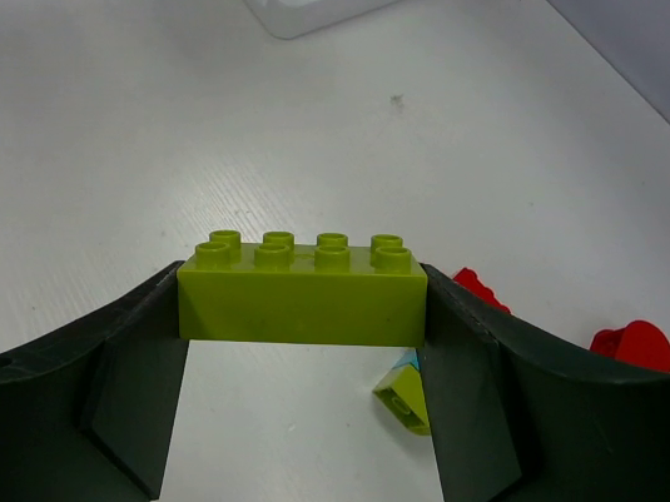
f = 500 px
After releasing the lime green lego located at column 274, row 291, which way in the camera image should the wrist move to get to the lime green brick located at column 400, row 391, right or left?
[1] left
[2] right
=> [2] right
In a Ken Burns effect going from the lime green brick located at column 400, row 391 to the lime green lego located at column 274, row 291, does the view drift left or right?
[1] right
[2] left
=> [2] left
